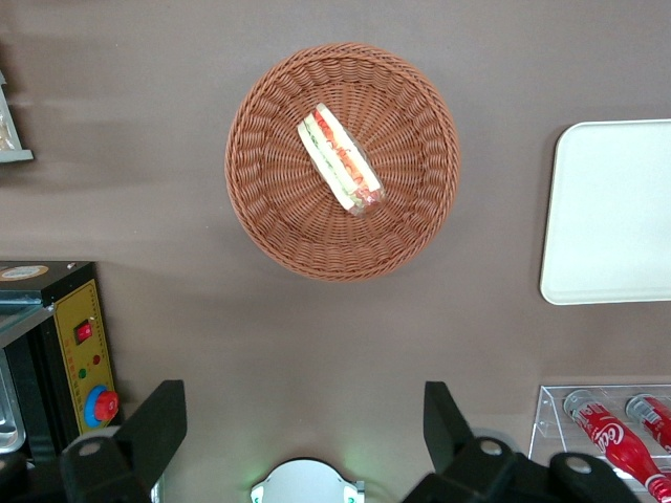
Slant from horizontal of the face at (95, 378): 90 deg
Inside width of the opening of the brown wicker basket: 27 centimetres
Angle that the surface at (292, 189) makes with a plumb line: 88 deg
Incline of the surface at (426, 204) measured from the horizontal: 61 deg
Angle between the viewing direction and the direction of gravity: 16 deg
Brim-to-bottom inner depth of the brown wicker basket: 5 centimetres
